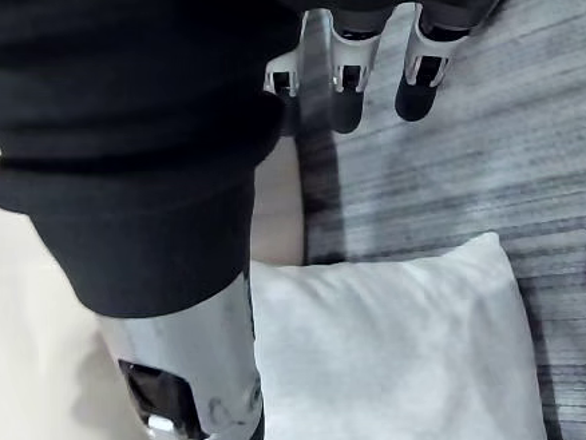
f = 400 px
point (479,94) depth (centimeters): 54.8
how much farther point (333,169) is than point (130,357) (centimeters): 56.7
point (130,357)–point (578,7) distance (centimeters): 64.2
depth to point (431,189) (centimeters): 56.3
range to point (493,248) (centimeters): 46.5
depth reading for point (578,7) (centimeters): 49.9
